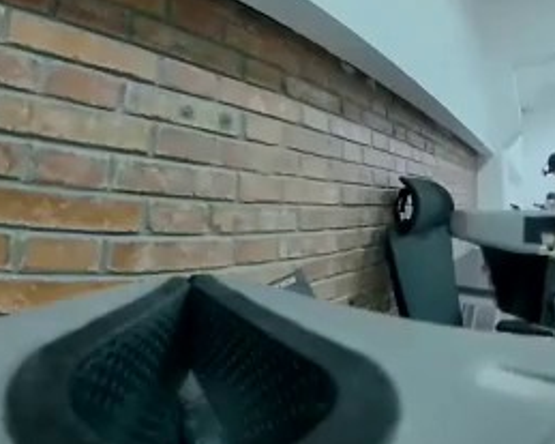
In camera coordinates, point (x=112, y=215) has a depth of 0.419 m.
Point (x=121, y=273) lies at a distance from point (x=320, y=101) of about 0.597 m.
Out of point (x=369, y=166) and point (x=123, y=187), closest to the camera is point (x=123, y=187).
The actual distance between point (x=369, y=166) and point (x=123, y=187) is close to 0.755 m.
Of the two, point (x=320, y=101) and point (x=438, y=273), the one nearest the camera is point (x=320, y=101).
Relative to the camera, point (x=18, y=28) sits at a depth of 0.271 m.
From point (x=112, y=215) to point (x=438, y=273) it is 1.033 m.
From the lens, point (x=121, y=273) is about 0.442 m away.
